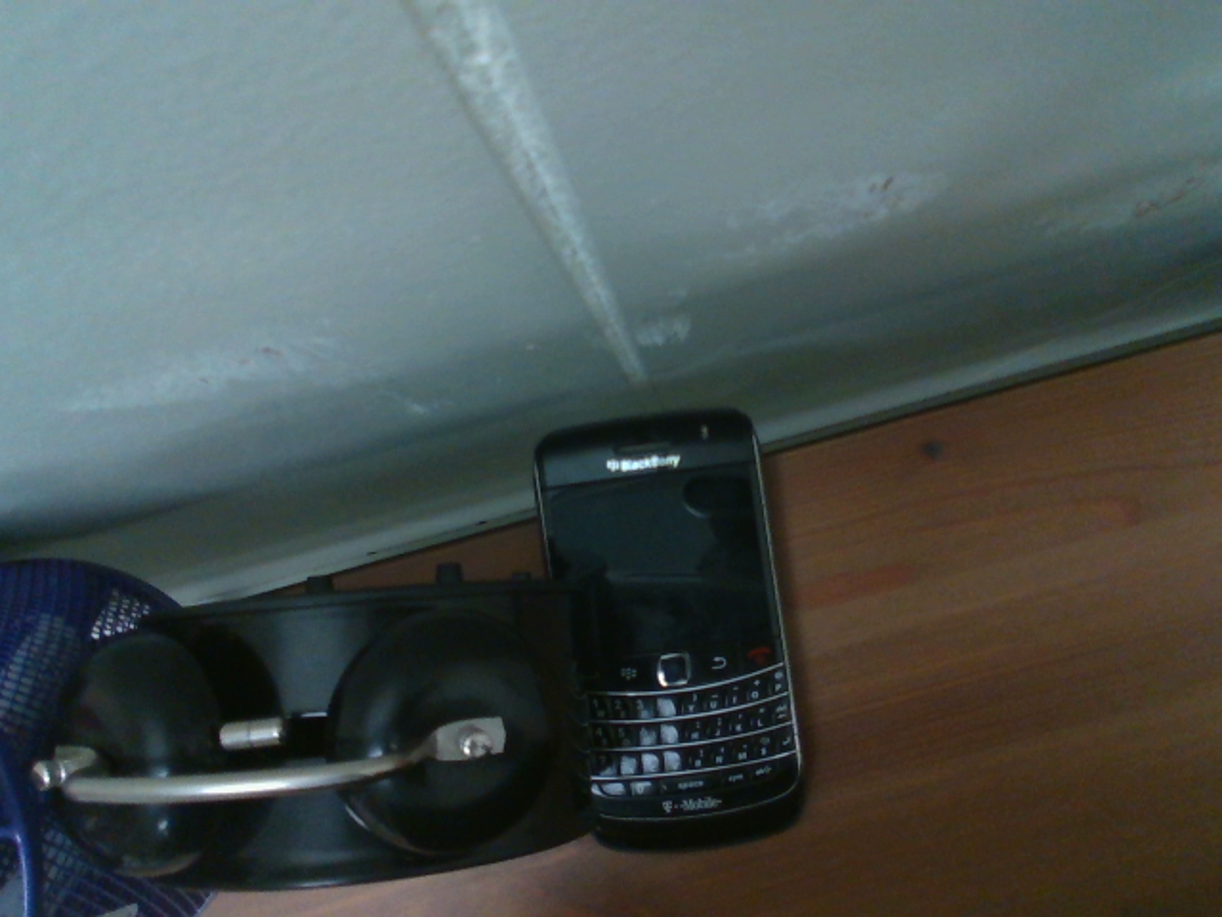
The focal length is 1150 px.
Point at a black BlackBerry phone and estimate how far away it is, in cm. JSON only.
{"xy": [669, 619], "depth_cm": 28.7}
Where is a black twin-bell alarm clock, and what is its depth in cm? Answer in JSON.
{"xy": [327, 734], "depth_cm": 19.5}
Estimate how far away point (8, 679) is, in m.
0.234
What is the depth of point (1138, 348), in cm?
30.4
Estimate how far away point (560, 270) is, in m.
0.181
